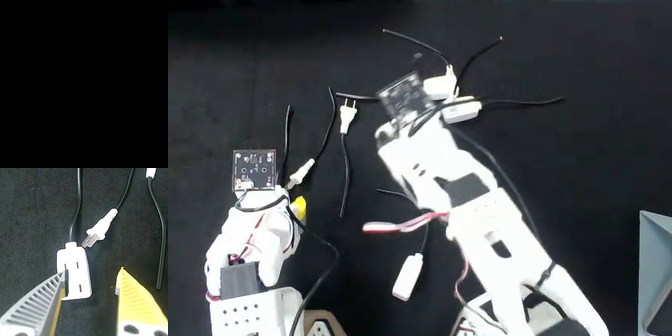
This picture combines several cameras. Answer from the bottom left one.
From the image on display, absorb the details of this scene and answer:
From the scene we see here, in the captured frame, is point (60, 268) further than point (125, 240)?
No

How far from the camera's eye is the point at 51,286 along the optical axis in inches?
4.24

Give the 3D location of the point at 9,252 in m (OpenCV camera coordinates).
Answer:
(-0.084, 0.000, 0.188)

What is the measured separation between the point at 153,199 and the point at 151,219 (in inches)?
0.89

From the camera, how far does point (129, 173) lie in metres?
0.202

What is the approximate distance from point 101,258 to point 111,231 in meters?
0.032

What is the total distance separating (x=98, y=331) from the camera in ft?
0.539

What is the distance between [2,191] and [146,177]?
0.174 metres

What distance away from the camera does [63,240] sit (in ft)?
0.616

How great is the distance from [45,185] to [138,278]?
0.151 meters

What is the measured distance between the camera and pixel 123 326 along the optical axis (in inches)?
3.10

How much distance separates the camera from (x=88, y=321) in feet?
0.548

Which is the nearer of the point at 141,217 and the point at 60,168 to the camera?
the point at 141,217

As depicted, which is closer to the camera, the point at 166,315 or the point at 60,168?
the point at 166,315

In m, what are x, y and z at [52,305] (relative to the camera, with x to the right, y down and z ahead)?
(-0.017, 0.030, 0.095)

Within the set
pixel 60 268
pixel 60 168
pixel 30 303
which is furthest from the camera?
pixel 60 168

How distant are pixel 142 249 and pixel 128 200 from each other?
2.28 inches

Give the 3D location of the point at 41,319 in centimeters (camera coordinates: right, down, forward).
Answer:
(-2.0, 3.3, 8.3)

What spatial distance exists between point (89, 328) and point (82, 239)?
0.089 meters

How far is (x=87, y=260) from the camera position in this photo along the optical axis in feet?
0.544

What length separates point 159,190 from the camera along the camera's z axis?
0.196m

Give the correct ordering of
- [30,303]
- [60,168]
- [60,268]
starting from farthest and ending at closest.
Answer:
[60,168] → [60,268] → [30,303]

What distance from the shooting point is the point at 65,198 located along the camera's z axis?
0.200 meters
